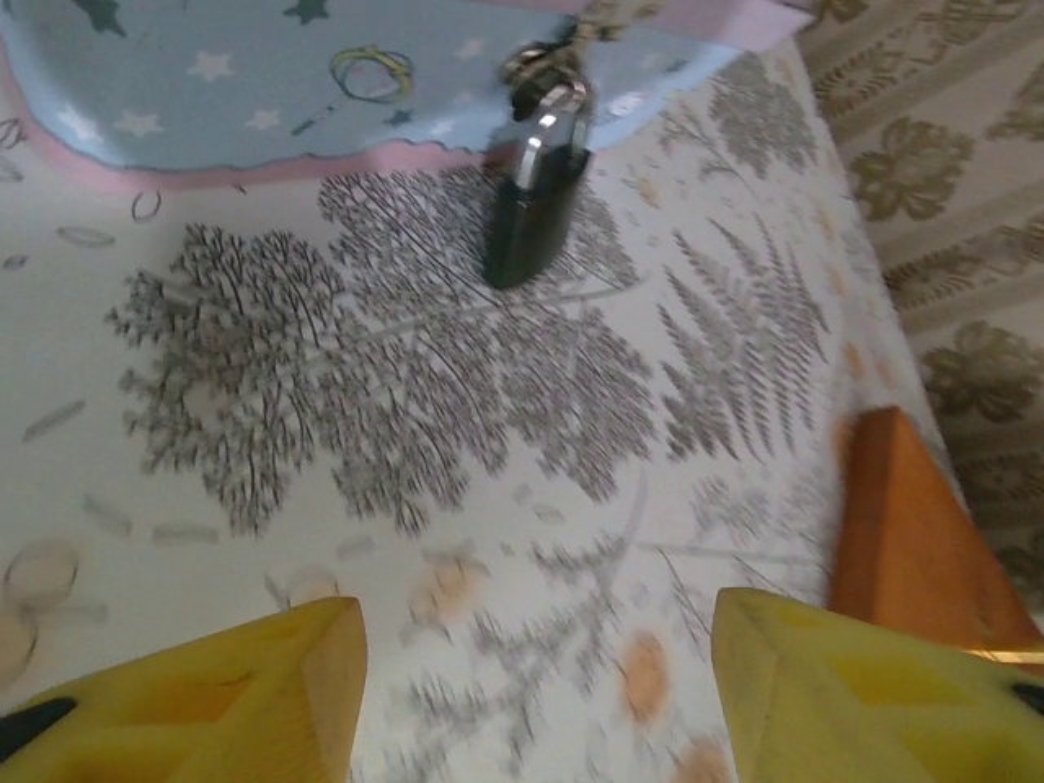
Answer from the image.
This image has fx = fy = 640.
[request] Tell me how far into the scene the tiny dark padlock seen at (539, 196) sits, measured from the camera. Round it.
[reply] 15 centimetres.
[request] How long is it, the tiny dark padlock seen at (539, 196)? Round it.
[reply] 5 centimetres.
